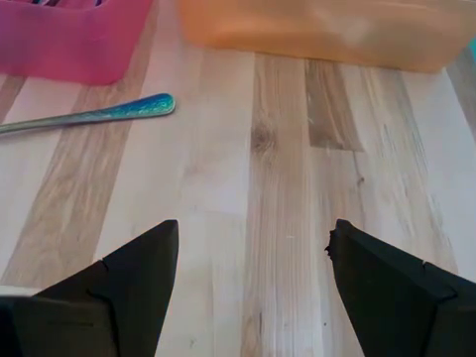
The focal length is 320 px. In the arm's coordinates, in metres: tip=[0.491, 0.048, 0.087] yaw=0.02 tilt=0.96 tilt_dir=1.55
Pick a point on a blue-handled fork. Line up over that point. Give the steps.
Blue-handled fork: at (43, 123)
Spot straight below the gripper: (234, 298)
Error right in the image ≈ -0.134 m
Error up in the image ≈ 0.113 m
Image right, in the arm's axes = (cos(yaw), sin(yaw)) = (cos(0.02), sin(0.02)) = (1.000, 0.020)
Image up, in the arm's axes = (-sin(yaw), cos(yaw)) = (-0.020, 1.000)
Move = error right * image right + error up * image up = -0.134 * (1.000, 0.020) + 0.113 * (-0.020, 1.000) = (-0.136, 0.110) m
Target = tip + move = (0.491, 0.048) + (-0.136, 0.110) = (0.355, 0.158) m
Distance to move = sqrt((-0.136)^2 + 0.110^2) = 0.175 m
Already lined up (within 0.02 m)? 0.175 >= 0.02, so no
